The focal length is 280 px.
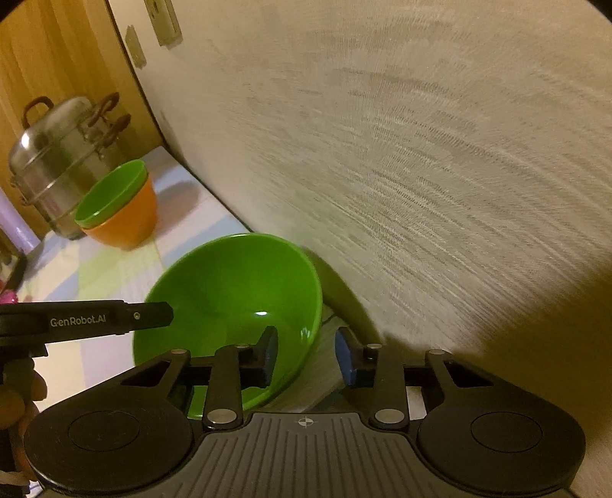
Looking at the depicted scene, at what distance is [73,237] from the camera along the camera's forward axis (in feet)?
1.64

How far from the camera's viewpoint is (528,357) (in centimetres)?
8.5

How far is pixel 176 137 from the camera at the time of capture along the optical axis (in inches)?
19.49

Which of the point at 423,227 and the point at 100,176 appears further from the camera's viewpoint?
the point at 100,176

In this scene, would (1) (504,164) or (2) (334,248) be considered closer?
(1) (504,164)

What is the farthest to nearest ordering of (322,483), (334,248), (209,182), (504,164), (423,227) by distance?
(209,182), (334,248), (423,227), (504,164), (322,483)

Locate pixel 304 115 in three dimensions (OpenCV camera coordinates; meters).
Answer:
(0.001, -0.072, 0.126)

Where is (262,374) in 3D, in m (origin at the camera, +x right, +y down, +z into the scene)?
(-0.013, 0.036, 0.088)

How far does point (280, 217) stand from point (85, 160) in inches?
18.87

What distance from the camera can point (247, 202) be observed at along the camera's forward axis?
31.0 cm

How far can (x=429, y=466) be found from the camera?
40 millimetres

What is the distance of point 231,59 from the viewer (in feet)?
0.47

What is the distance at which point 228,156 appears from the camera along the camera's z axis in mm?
270

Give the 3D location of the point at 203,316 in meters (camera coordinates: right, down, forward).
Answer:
(-0.092, 0.049, 0.250)

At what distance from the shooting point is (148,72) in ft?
1.27

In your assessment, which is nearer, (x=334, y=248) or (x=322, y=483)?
(x=322, y=483)

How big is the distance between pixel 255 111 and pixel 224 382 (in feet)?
0.52

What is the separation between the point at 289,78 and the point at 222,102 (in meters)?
0.11

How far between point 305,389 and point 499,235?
0.19 metres

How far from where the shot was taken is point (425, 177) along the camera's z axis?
0.294 feet

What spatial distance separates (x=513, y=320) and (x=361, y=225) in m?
0.09

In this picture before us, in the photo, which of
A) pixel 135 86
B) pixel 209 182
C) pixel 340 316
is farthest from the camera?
pixel 135 86

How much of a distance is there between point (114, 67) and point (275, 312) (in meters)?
0.79
